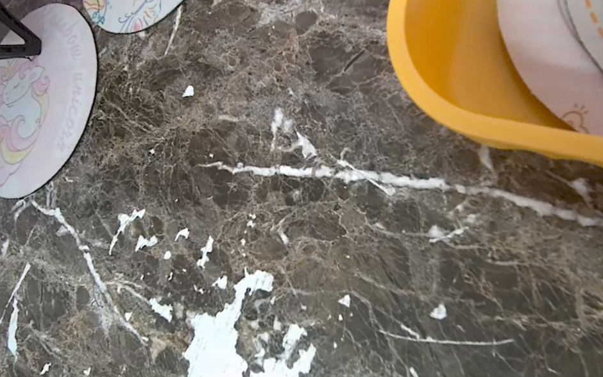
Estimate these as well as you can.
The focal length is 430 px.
Need to know the nearer one: the spot at (592, 113) or the spot at (165, 109). The spot at (592, 113).
please estimate depth for the spot at (586, 0)
In cm, please. Round it. 20 cm.
Please report the distance between the lens and the spot at (469, 184). In cm, please. Round it. 23 cm.
How far does the spot at (212, 369) lie from the point of view of this shot, in cm? Round it. 28 cm.
